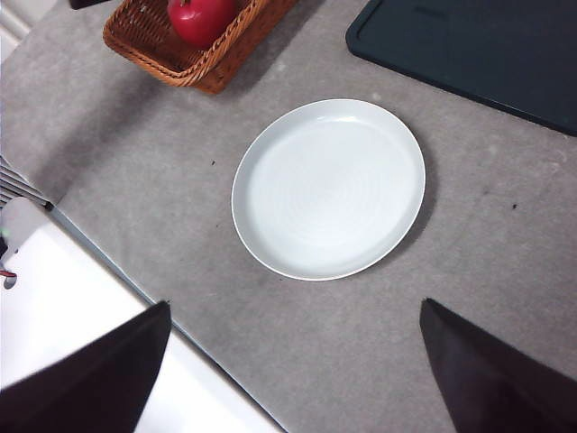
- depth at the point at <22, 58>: 26.1 in
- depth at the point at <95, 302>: 17.1 in
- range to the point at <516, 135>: 14.0 in
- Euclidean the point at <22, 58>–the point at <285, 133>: 20.7 in
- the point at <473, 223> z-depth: 13.4 in
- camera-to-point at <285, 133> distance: 16.8 in
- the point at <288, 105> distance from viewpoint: 17.7 in
